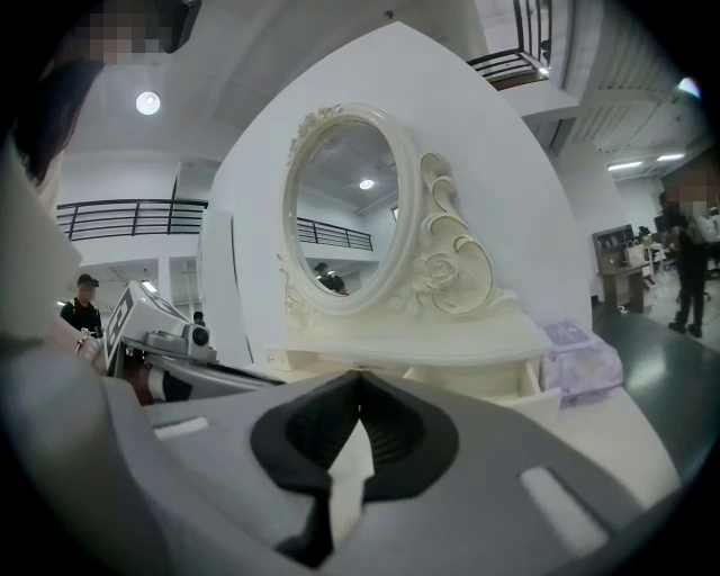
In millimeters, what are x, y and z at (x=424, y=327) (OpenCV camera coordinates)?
(128, 78, 325)

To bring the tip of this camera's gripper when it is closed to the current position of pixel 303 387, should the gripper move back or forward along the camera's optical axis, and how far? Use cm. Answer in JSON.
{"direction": "back", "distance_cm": 2.9}

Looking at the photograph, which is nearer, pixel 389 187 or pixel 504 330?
pixel 504 330

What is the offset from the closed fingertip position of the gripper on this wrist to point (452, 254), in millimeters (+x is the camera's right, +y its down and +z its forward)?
(171, -114, 172)

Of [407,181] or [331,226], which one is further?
[331,226]

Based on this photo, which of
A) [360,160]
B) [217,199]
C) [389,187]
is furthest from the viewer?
[217,199]

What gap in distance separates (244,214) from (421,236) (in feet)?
4.164

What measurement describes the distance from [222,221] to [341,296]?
143.8cm

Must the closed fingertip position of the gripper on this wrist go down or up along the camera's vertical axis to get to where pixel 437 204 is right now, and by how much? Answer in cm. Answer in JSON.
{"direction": "up", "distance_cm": 21.1}

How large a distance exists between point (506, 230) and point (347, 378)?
33.6cm

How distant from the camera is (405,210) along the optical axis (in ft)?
1.009

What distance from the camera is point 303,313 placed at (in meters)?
0.576

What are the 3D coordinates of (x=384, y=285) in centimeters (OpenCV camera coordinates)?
(5.0, -0.8, 35.7)

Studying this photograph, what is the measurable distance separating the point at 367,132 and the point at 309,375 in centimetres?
69.6

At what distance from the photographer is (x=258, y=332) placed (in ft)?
3.314

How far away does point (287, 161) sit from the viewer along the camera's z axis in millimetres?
541

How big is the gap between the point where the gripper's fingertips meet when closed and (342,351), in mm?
207

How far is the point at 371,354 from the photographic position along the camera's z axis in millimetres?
255

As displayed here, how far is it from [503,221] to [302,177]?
2.198 ft

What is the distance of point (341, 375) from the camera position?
0.340ft

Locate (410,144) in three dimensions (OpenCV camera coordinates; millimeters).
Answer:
(103, -303, 285)

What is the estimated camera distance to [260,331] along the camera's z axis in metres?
0.986

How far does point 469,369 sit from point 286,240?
65.3 centimetres

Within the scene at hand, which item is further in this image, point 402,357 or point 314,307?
point 314,307

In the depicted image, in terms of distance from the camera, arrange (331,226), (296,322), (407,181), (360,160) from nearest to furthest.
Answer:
(407,181), (360,160), (331,226), (296,322)

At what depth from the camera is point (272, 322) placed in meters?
0.842

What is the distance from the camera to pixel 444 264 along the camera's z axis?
273 millimetres
